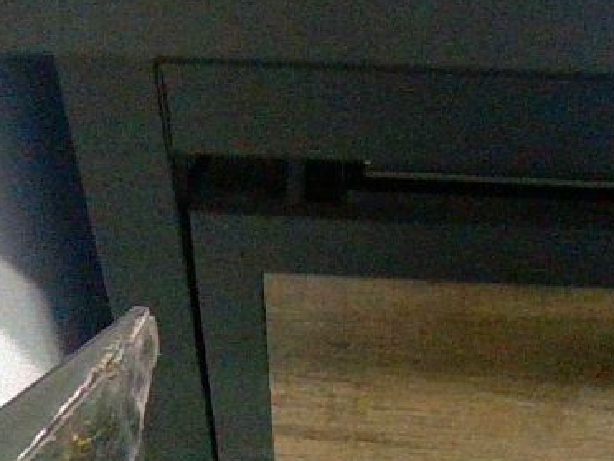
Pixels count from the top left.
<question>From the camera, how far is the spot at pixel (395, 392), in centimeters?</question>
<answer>Roughly 29.9 cm.</answer>
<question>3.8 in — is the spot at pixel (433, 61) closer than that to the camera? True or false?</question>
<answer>false</answer>
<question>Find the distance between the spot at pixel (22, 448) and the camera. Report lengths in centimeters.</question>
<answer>Estimated at 7.3 cm.</answer>
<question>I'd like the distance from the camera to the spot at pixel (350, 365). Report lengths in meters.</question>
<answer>Maybe 0.291 m.</answer>
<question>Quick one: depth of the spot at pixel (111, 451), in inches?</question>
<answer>Around 3.5 in.</answer>
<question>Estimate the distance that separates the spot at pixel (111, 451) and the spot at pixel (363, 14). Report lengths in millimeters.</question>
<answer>Roughly 120 mm.</answer>
